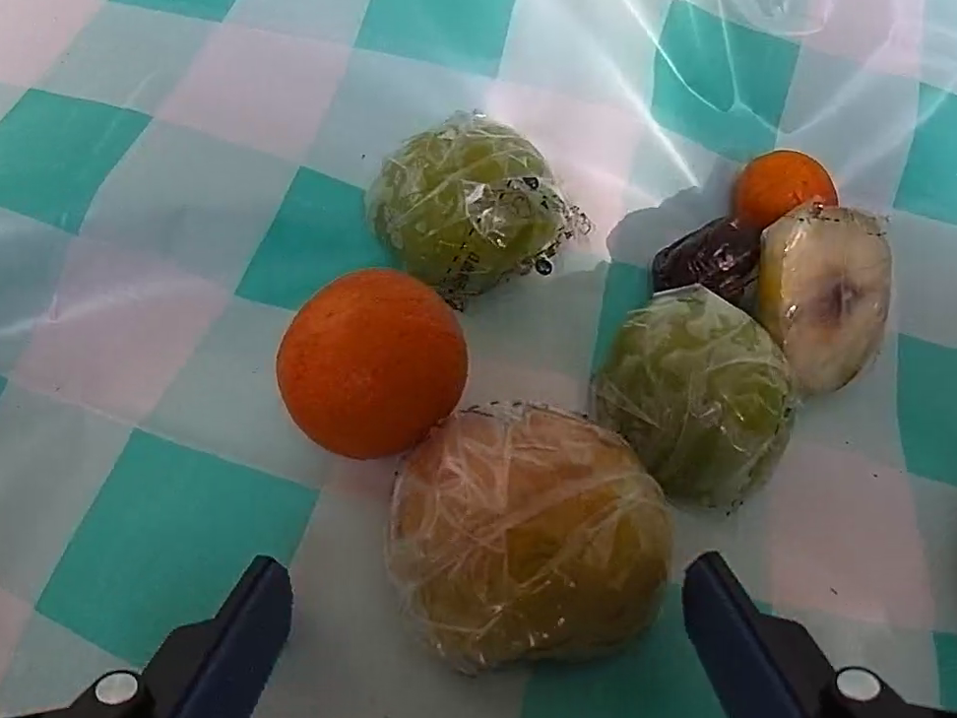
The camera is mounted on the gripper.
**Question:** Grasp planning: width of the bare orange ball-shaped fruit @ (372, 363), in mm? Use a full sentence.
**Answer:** The real-world width of the bare orange ball-shaped fruit @ (372, 363) is close to 43 mm.

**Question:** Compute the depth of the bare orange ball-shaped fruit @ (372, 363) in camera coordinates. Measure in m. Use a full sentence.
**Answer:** The z-distance from the camera to the bare orange ball-shaped fruit @ (372, 363) is 0.125 m.

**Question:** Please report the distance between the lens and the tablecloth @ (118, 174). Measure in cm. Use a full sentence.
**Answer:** In this image, the depth of the tablecloth @ (118, 174) is roughly 15.6 cm.

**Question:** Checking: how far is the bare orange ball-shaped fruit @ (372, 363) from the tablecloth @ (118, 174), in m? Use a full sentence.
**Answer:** The 3D distance between the bare orange ball-shaped fruit @ (372, 363) and the tablecloth @ (118, 174) comes to 0.117 m.

